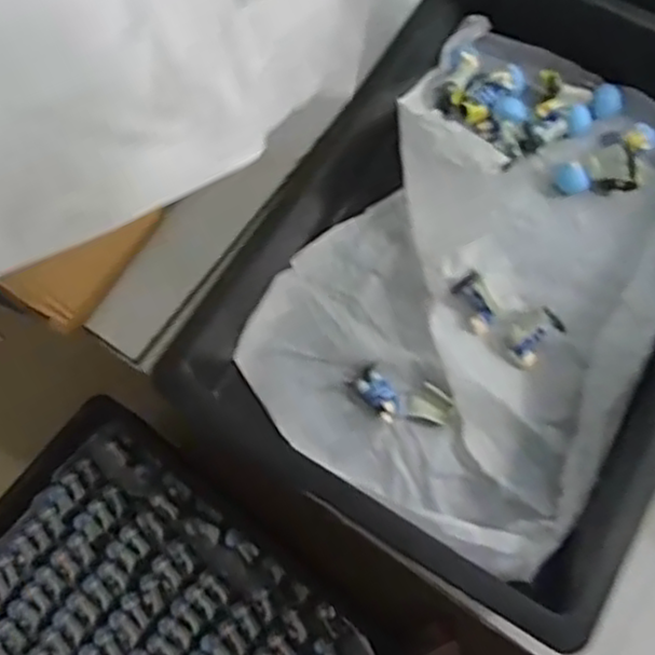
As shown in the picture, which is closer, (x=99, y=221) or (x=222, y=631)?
(x=99, y=221)

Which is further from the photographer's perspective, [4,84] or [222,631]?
[222,631]

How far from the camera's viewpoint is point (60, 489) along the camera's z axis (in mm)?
1130

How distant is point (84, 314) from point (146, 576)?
661 millimetres

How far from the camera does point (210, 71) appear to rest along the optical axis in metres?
0.350

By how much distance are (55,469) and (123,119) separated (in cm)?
92.2

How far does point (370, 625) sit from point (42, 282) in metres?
0.746

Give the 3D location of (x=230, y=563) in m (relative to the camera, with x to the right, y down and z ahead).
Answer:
(-0.138, 0.337, 1.092)

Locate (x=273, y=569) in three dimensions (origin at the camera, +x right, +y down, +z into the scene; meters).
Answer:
(-0.076, 0.343, 1.087)

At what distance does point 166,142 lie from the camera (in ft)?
1.117

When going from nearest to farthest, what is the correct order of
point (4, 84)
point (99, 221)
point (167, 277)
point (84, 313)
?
1. point (4, 84)
2. point (99, 221)
3. point (84, 313)
4. point (167, 277)

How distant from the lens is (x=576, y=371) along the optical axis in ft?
1.819

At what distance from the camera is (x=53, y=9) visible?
0.977 ft

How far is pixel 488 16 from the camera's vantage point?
624 mm

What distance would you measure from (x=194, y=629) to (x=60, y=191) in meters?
0.894

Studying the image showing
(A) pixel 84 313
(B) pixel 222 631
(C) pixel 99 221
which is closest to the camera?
(C) pixel 99 221

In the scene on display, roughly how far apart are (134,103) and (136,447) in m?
0.886

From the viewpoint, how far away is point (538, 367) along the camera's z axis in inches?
22.06

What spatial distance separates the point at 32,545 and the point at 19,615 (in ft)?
0.305

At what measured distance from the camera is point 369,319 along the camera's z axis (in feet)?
1.913

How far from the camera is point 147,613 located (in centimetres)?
107.6

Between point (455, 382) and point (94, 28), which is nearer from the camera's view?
point (94, 28)

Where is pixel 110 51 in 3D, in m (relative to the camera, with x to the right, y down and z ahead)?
(-0.094, -0.120, 0.317)
